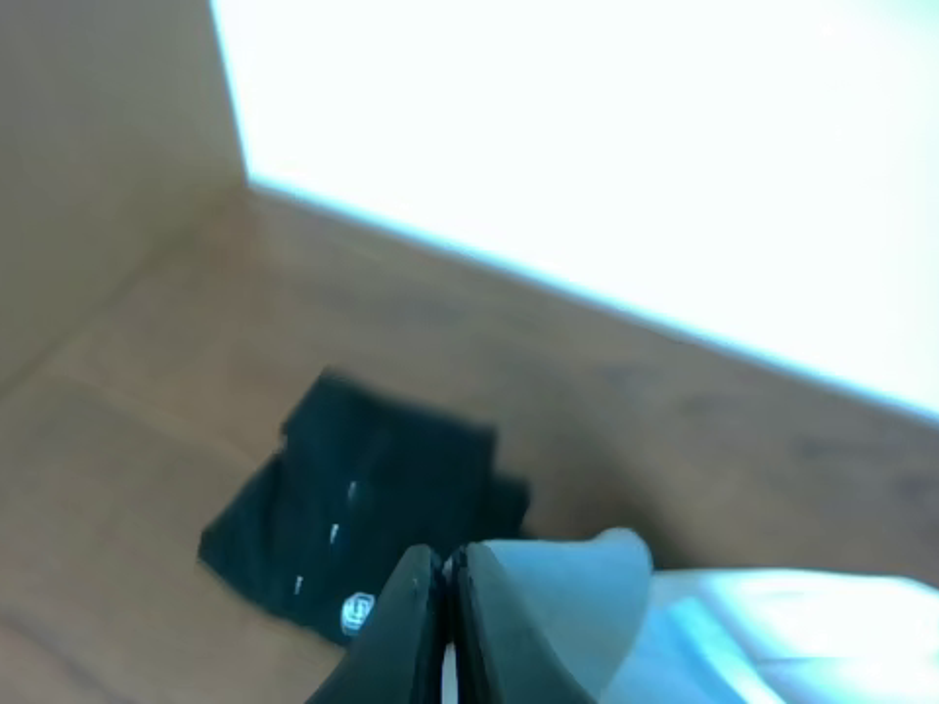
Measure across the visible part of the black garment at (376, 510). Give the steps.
Actual size ≈ 21.9 cm
Endpoints: (296, 621), (447, 414)
Size in pixels = sqrt((447 - 296)^2 + (621 - 414)^2) = 256 px
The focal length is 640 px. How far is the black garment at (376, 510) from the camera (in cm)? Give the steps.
Distance = focal length * actual size / size in pixels = 640 * 21.9 / 256 = 54.8 cm
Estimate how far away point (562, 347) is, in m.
0.676
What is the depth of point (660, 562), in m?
0.532
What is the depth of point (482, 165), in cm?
66.9
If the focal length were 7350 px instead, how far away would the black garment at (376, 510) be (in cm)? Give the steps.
Distance = focal length * actual size / size in pixels = 7350 * 21.9 / 256 = 628.8 cm
